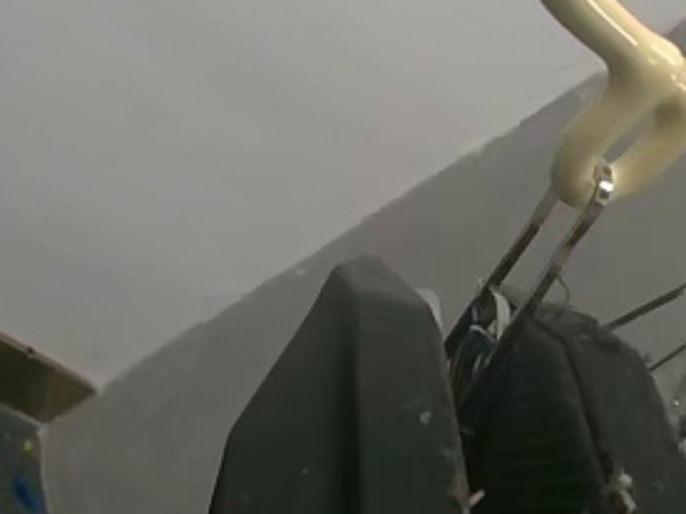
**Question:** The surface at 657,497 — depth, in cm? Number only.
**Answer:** 6.8

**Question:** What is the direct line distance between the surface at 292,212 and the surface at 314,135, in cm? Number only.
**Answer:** 9.3

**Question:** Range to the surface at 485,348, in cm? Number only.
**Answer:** 8.9

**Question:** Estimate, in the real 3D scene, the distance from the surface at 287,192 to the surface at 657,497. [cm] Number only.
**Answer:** 86.6

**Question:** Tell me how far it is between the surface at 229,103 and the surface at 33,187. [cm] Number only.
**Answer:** 19.0

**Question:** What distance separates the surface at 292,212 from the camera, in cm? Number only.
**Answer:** 94.4

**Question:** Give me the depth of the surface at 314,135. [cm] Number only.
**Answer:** 88.3

